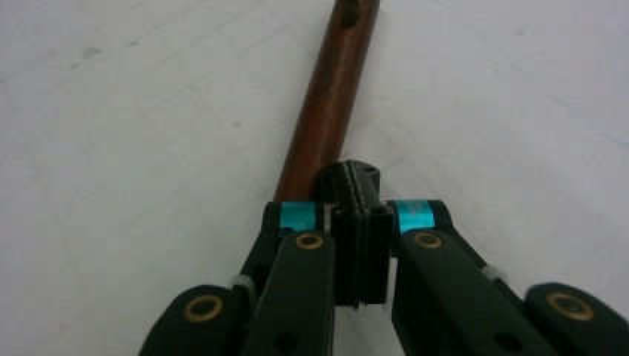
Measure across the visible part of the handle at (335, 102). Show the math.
Physical span: about 1.4 cm
Edge pixels: (306, 93), (352, 108)
Span in pixels = sqrt((352 - 306)^2 + (108 - 93)^2) = 48 px
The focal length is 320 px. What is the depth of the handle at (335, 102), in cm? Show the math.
Distance = focal length * physical span / span in pixels = 320 * 1.4 / 48 = 9.3 cm
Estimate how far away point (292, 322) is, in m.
0.049
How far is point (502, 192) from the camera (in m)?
0.108
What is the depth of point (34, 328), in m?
0.108
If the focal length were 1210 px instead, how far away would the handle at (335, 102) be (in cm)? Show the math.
Distance = focal length * physical span / span in pixels = 1210 * 1.4 / 48 = 35.3 cm
